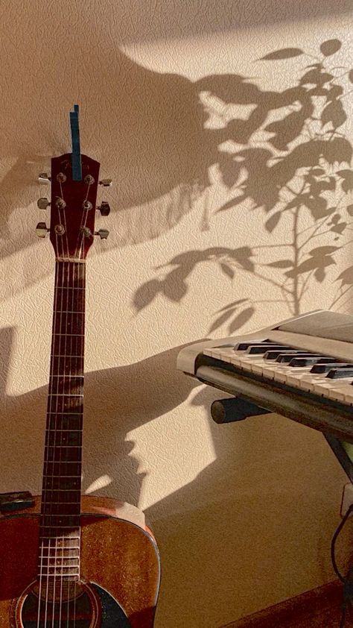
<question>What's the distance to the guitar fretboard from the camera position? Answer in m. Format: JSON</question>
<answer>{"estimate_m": 1.34}</answer>
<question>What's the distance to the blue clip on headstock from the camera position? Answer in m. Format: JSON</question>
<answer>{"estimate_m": 1.30}</answer>
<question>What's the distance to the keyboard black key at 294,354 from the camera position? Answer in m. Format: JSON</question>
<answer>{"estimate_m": 1.28}</answer>
